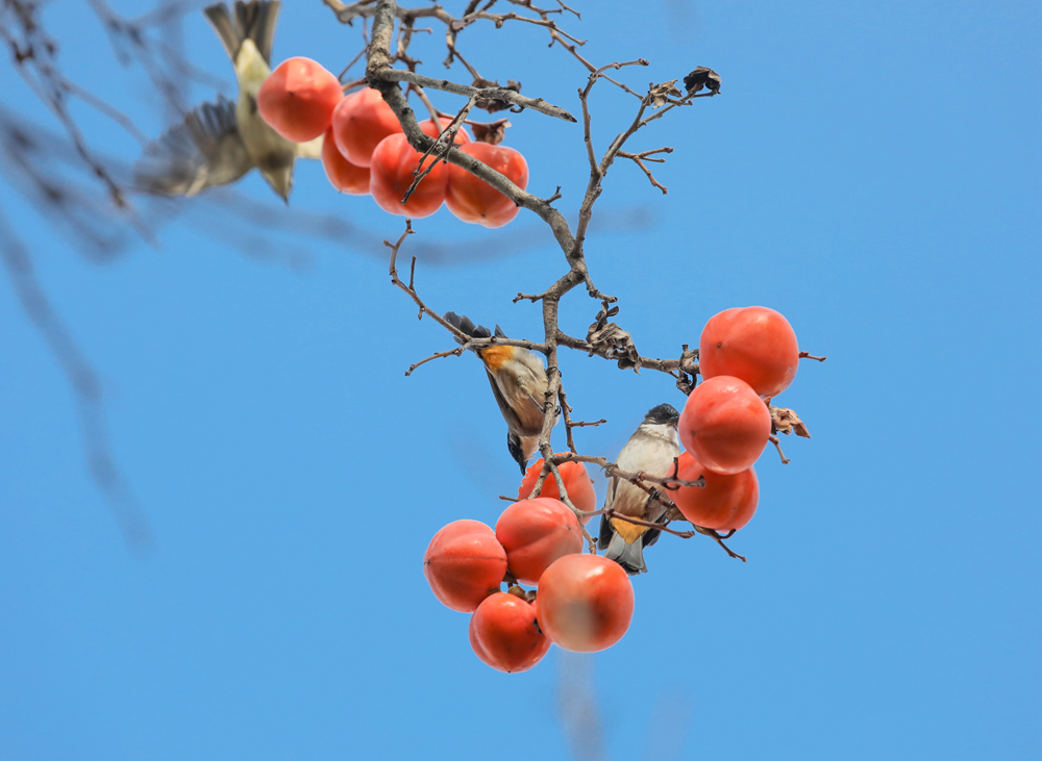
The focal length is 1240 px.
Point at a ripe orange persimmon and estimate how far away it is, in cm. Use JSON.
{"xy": [585, 603], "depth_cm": 80.7}
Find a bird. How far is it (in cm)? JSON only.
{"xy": [637, 500], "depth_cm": 103.7}
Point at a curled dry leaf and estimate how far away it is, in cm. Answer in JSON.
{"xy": [613, 340], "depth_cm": 89.3}
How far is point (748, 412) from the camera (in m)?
0.825
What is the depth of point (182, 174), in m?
1.265
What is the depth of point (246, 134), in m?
1.320
